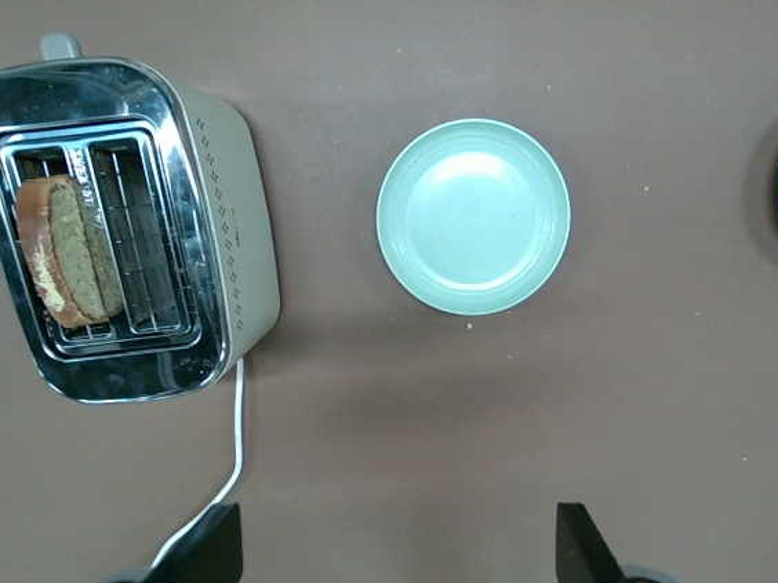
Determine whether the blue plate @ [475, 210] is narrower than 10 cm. no
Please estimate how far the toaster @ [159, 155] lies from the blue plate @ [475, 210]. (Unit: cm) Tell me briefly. About 30.3 cm, straight-line.
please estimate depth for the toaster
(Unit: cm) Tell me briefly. Looks like 37.1 cm.
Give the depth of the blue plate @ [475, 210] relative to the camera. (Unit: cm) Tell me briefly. Maybe 56.2 cm.
